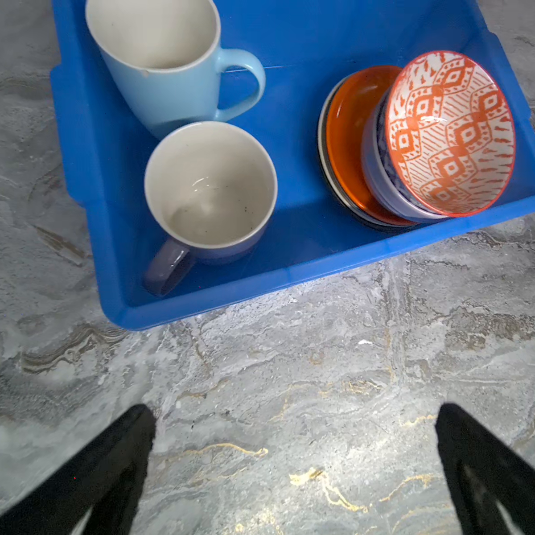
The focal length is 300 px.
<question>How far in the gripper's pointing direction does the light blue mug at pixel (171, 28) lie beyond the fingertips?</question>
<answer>21.6 cm</answer>
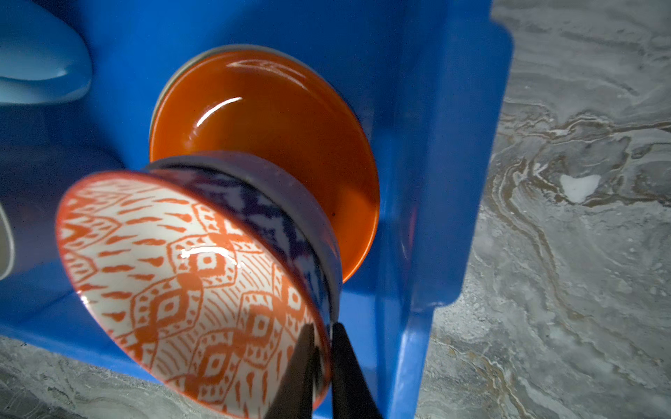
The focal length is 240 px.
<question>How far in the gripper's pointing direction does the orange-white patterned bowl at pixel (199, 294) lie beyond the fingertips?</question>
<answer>3.6 cm</answer>
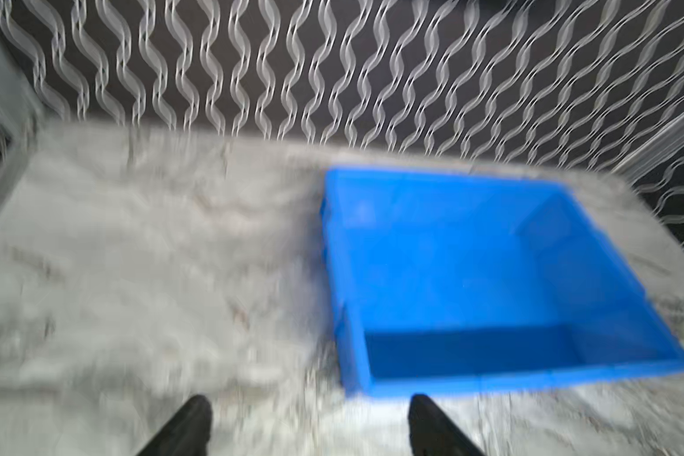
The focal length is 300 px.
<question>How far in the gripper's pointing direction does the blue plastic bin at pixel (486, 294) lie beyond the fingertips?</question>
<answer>27.7 cm</answer>
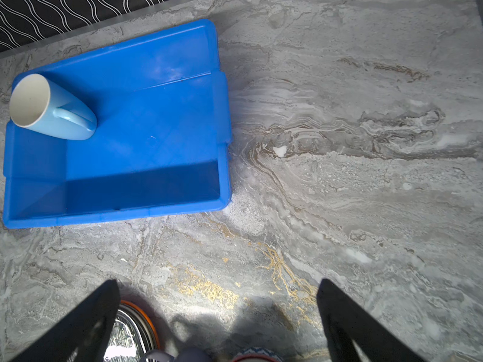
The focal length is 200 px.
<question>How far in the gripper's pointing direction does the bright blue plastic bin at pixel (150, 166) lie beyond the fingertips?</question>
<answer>28.0 cm</answer>
